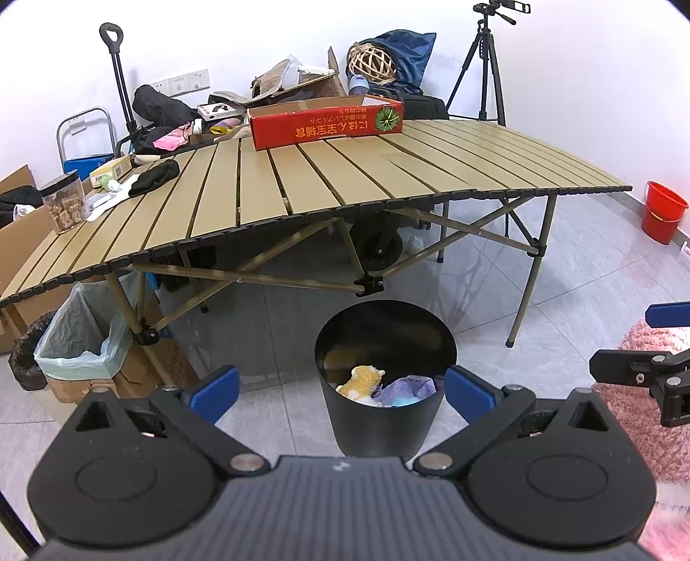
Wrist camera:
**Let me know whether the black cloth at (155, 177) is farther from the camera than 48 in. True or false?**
false

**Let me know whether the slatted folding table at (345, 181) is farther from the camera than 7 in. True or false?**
true

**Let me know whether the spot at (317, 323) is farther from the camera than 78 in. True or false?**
false

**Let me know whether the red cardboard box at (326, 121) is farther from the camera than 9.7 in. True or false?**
true

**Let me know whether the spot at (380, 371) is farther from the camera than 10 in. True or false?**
true

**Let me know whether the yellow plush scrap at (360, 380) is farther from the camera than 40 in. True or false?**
false

